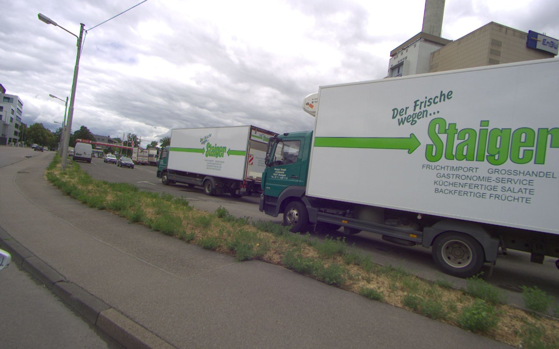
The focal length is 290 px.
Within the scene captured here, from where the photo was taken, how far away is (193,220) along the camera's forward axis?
661 centimetres

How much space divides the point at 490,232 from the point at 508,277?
124 centimetres

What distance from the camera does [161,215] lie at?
682 cm

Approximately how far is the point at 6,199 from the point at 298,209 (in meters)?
7.27

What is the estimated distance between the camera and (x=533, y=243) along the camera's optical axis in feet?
16.5

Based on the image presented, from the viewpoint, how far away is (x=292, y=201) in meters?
8.10

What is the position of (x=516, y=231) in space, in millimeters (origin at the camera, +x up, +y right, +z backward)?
(-850, 4244, -5171)

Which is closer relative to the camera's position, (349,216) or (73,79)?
(349,216)

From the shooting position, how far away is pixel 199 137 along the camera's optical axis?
55.2ft

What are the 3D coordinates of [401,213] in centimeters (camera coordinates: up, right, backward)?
(-66, 269, -639)

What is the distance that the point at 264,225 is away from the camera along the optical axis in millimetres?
7804

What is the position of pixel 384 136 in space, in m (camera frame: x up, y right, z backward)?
(0.91, 2.13, -5.94)

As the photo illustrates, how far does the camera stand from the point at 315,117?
6832 millimetres

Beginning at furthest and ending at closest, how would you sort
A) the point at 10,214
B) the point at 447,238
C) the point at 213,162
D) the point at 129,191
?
the point at 213,162
the point at 129,191
the point at 10,214
the point at 447,238

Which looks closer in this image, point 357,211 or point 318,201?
point 357,211

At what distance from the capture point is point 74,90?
1683 cm

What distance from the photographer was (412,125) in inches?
221

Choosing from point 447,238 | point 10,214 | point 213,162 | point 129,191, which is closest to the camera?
point 447,238

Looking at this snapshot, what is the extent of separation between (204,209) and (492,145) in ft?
23.1

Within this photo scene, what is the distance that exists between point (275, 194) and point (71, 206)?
17.0 feet

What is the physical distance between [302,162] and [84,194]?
6905 mm

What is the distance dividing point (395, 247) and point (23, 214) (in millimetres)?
8476

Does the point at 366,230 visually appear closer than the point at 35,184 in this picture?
Yes
